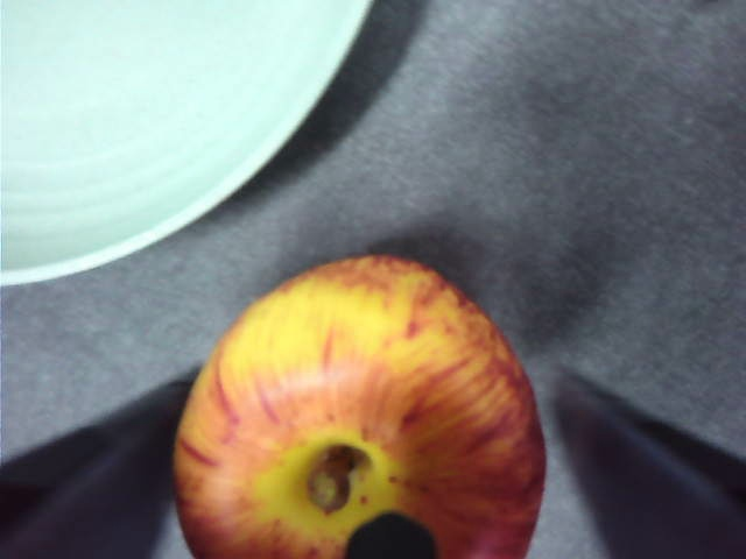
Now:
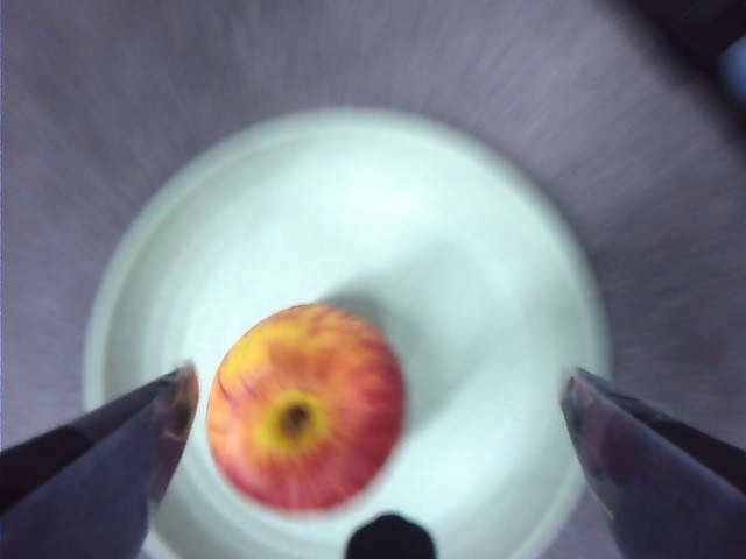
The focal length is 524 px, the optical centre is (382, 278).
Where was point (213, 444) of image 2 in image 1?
moved
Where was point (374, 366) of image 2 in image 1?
moved
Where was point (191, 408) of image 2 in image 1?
on the gripper
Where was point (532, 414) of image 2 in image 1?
out of view
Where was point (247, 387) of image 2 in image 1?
moved
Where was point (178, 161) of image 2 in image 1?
out of view
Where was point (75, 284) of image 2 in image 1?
out of view
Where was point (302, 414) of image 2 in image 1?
moved
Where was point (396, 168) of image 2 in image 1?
out of view
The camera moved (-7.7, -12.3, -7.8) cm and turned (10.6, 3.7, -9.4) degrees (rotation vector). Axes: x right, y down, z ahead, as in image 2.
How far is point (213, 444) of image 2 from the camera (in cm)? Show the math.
Same point in image 1: it moved, so can't triangulate
Estimated depth ~ 16.1 cm
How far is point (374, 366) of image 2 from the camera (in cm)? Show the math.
Same point in image 1: it moved, so can't triangulate
Estimated depth ~ 16.1 cm
